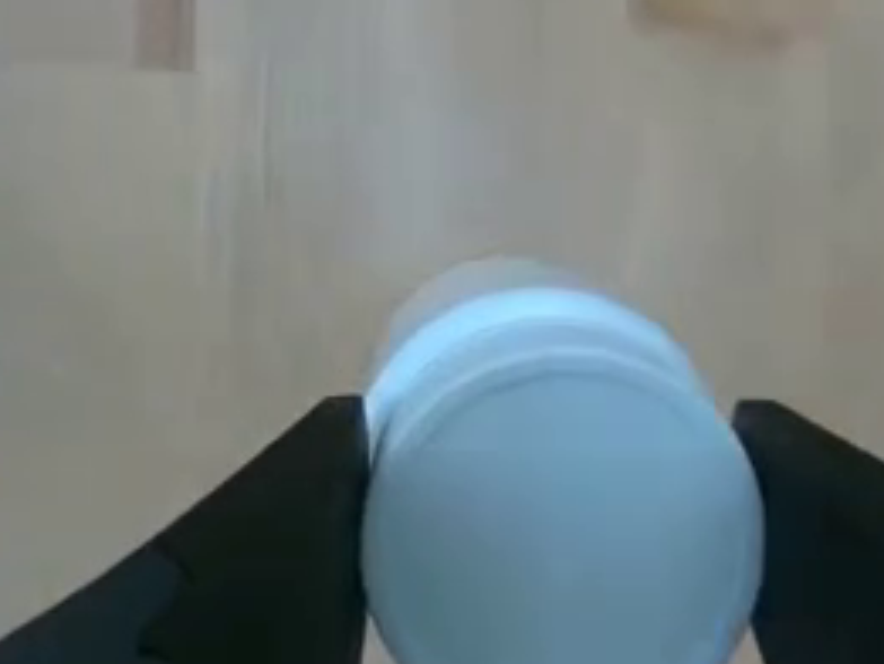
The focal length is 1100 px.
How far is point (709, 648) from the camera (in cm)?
9.4
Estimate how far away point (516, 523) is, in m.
0.093
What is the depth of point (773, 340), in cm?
22.9
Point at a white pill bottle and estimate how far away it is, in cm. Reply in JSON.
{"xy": [560, 530], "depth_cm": 9.3}
